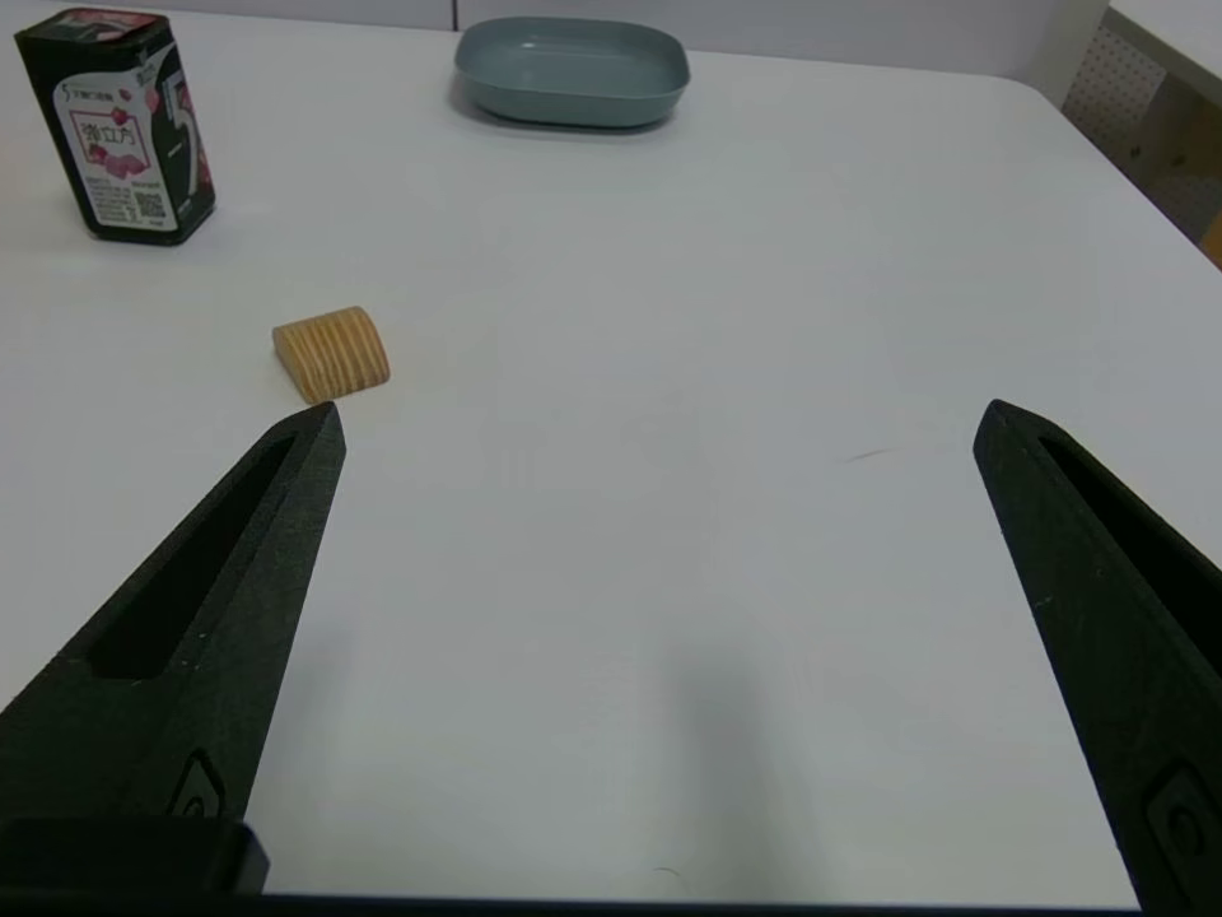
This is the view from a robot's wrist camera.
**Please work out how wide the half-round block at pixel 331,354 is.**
33 millimetres

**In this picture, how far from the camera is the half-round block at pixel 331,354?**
278 millimetres

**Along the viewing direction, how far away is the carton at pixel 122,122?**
309 millimetres

